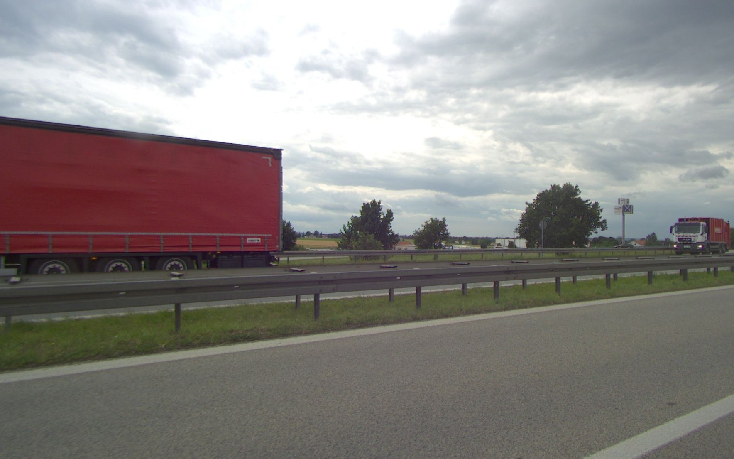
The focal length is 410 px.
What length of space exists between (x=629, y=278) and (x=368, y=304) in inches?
314

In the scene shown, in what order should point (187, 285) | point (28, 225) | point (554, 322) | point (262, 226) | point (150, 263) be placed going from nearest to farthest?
point (187, 285)
point (554, 322)
point (150, 263)
point (28, 225)
point (262, 226)

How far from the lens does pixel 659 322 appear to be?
6162 millimetres

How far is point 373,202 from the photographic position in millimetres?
55968

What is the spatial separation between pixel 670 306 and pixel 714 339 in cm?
233

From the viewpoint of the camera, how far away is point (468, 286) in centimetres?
976

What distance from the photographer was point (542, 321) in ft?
20.1

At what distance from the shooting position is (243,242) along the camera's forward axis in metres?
12.3

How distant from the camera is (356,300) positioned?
7711mm

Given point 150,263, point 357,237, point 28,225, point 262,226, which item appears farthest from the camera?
point 357,237

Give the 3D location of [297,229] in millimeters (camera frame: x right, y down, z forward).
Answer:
(-2225, -12, 13101)

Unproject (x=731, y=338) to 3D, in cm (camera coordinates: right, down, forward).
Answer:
(489, 141, 533)

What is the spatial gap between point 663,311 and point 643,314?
65 cm

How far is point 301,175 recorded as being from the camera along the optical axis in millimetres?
13148

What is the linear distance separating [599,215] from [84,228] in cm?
6141

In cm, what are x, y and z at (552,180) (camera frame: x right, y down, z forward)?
(2773, -707, 5998)

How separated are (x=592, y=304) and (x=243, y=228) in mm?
9317

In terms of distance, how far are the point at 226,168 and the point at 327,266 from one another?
5.97 metres

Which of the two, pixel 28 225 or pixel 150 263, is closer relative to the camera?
pixel 150 263

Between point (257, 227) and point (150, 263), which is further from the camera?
point (257, 227)

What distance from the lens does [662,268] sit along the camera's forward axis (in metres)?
13.2

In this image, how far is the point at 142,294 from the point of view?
5.15m

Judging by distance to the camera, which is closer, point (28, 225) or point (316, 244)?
point (28, 225)
